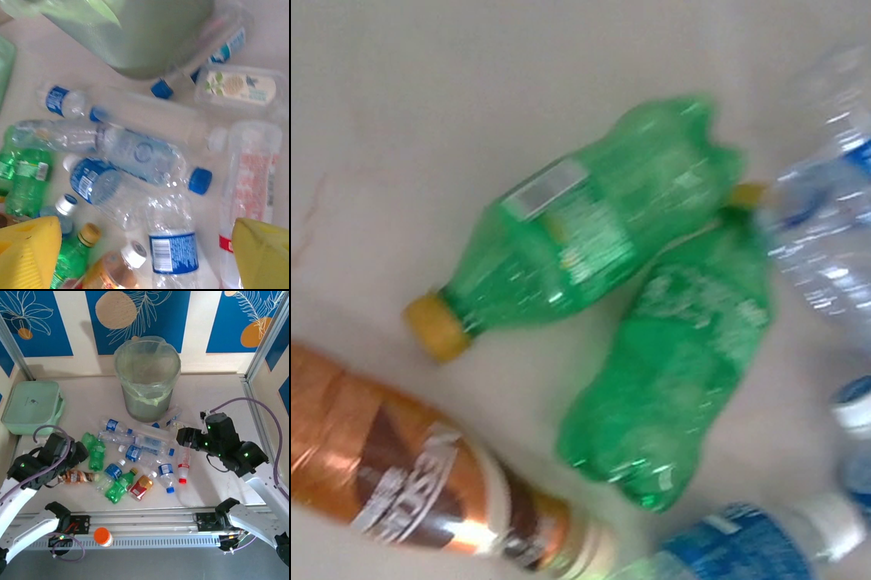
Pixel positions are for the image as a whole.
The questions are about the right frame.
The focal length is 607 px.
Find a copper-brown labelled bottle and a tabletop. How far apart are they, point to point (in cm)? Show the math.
Copper-brown labelled bottle: at (374, 469), depth ≈ 21.0 cm
Tabletop: at (387, 139), depth ≈ 27.9 cm
Gap across the image ≈ 14.3 cm
Depth gap = 27.9 - 21.0 = 6.9 cm
Straight-line distance = √(gap across the image² + depth gap²) = √(14.3² + 6.9²) = 15.9 cm
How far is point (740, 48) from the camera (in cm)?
33.6
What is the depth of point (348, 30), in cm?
27.8
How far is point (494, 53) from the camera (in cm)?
29.7
